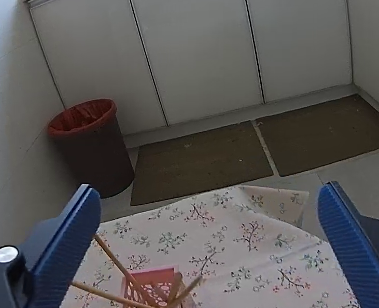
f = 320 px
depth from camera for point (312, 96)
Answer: 127.0 centimetres.
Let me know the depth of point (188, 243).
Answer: 54.3 centimetres.
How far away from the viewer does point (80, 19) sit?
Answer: 105.4 centimetres.
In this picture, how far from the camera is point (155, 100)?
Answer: 124.8 centimetres.
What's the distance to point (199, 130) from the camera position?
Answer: 134.9 centimetres.
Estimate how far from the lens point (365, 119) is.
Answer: 111.4 centimetres.
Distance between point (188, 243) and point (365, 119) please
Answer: 93.5 centimetres.
